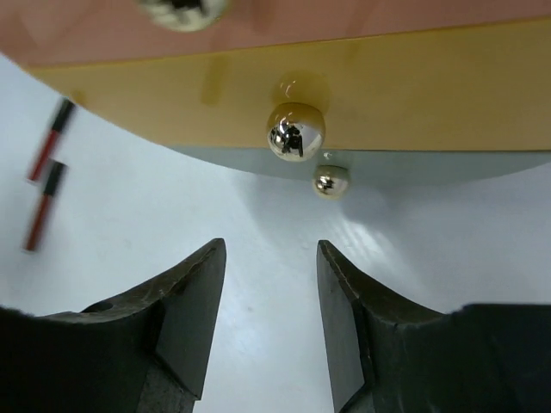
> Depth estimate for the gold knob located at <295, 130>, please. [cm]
Maybe 11.9 cm.
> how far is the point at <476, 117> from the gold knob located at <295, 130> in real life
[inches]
My estimate is 2.5 in.
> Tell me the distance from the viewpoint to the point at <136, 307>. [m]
About 0.074 m from the camera.
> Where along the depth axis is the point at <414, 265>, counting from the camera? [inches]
9.1 in, roughly.
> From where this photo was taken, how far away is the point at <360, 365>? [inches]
About 2.6 in from the camera.
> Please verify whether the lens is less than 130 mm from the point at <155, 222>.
nope
